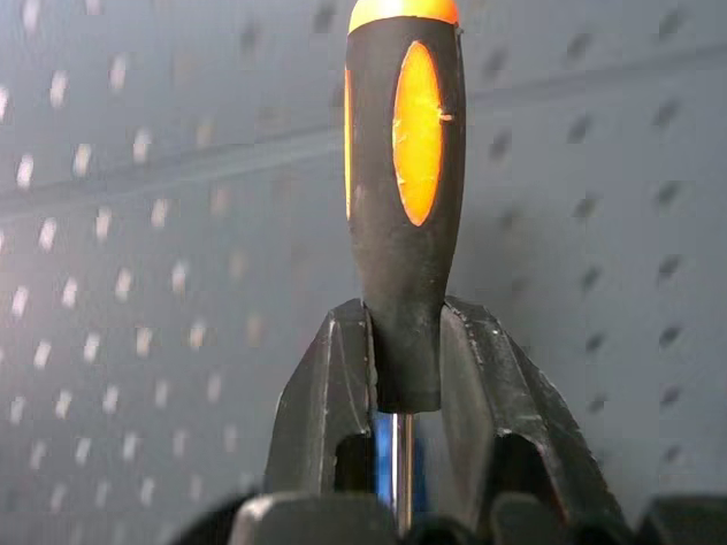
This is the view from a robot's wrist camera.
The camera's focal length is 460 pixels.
- Estimate the distance between the camera and the screwdriver near (x=405, y=169). A rough figure will do.
- Approx. 8 cm.
- please estimate depth for pixel (x=454, y=90)
A rough figure will do.
- Approx. 8 cm.
- Give me the range from the camera to pixel (x=525, y=37). A rough figure will do.
- Approx. 14 cm.
- How far is pixel (x=194, y=18) from where the picture was taken? A rough figure will do.
- Approx. 14 cm.
